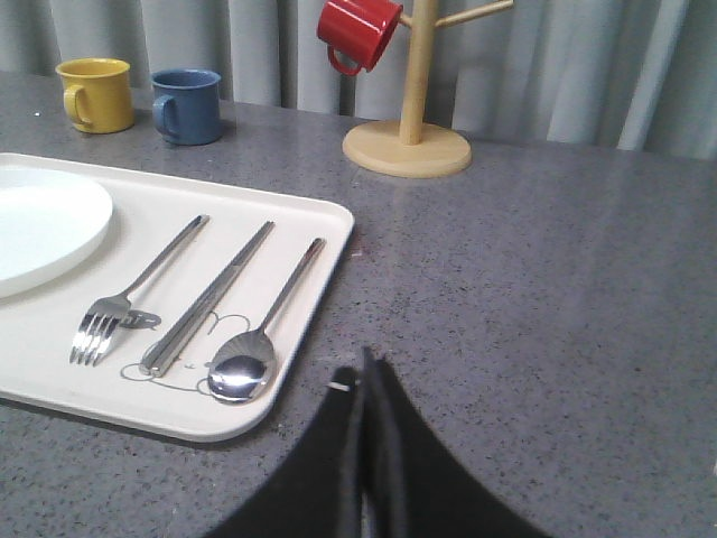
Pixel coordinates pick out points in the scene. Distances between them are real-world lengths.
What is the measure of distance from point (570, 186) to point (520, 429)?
0.349 metres

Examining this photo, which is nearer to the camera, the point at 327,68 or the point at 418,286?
the point at 418,286

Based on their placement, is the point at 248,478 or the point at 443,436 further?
the point at 443,436

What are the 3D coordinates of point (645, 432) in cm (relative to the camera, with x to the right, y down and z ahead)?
(16.4, 9.9, 31.4)

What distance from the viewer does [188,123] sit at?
1.984ft

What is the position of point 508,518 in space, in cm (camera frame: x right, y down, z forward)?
(1.7, 3.0, 6.3)

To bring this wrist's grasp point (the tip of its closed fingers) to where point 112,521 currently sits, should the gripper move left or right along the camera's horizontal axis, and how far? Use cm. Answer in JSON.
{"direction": "left", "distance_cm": 11.4}

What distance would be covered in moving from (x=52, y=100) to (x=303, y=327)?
56.6 centimetres

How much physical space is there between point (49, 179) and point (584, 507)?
482mm

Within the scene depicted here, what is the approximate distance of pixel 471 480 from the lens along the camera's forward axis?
7.3 cm

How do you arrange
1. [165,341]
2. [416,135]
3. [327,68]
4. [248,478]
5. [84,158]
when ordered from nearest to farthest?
[248,478], [165,341], [84,158], [416,135], [327,68]

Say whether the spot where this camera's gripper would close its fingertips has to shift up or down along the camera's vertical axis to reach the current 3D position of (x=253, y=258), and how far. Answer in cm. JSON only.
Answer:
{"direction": "up", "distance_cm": 3.0}

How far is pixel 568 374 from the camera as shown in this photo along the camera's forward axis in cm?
34.8

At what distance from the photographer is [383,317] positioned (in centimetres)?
38.5

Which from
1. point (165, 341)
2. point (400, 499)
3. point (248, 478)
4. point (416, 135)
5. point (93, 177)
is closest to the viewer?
point (400, 499)

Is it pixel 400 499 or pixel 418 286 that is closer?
pixel 400 499

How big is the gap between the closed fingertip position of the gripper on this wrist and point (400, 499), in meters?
0.049

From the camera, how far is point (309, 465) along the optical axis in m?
0.077

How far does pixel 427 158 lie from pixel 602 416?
13.76 inches

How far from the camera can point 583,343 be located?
0.375 m

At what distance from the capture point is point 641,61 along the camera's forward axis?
25.54 inches

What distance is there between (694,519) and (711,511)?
0.012m

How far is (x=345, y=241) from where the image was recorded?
44.5 cm

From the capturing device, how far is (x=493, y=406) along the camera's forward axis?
323 millimetres

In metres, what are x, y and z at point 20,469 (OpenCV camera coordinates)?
(-0.164, 0.105, 0.273)

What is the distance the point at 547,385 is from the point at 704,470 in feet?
0.289

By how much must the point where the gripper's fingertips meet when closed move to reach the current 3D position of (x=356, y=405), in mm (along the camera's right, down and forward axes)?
(-3, -7, -22)
